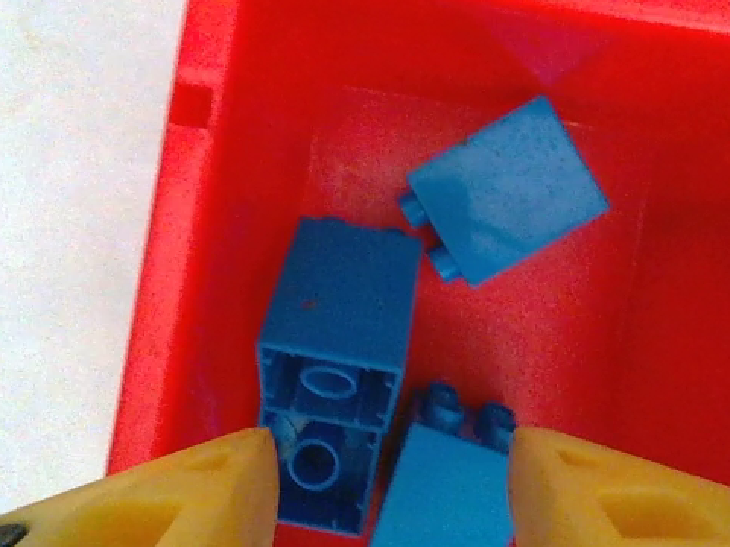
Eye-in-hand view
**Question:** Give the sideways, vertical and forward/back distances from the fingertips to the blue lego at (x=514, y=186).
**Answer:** Right 2.9 cm; up 2.3 cm; forward 6.2 cm

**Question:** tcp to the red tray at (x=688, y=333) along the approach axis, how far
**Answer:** 4.2 cm

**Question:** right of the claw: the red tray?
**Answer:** Yes

